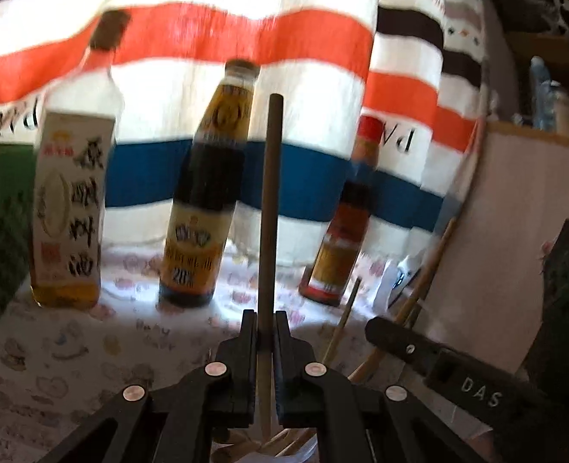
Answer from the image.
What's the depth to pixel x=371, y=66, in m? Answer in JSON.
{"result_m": 0.31}

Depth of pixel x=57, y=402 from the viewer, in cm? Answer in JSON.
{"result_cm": 15}

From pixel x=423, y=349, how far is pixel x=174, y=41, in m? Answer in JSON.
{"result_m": 0.30}

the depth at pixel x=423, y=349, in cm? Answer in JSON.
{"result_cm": 12}

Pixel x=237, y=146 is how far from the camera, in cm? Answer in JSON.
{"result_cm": 22}

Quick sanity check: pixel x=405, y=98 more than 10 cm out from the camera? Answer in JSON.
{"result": true}

